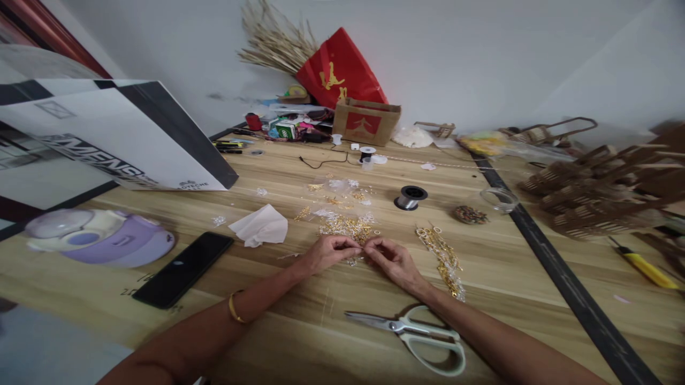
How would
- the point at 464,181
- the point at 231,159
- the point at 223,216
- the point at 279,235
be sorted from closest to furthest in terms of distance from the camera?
the point at 279,235
the point at 223,216
the point at 464,181
the point at 231,159

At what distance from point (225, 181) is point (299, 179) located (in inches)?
8.62

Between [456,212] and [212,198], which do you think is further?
[212,198]

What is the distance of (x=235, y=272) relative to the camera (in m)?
0.326

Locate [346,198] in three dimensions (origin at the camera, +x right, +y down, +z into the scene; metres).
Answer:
(0.032, 0.012, 0.483)

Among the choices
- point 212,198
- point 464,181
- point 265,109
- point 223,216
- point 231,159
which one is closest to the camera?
point 223,216

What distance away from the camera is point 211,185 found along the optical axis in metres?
0.472

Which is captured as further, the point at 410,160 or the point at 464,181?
the point at 410,160

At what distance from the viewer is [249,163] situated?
0.618m

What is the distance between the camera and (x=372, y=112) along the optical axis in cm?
63.4

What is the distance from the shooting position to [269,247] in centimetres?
36.7

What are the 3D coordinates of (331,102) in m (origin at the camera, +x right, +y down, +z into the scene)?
(-0.019, -0.579, 0.777)

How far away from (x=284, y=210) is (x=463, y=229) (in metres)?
0.463

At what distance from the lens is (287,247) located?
1.205 feet

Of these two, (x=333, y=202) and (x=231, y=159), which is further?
(x=231, y=159)

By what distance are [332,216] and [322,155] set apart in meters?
0.382

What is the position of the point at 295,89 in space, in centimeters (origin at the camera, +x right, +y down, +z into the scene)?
(-19.8, -69.1, 81.3)

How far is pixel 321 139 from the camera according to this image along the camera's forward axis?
2.457 feet

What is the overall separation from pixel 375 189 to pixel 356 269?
0.991 feet

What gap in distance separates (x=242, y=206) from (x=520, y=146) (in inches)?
41.40

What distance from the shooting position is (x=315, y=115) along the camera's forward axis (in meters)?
0.801

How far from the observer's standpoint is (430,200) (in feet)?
1.651

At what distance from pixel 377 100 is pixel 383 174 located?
490 mm
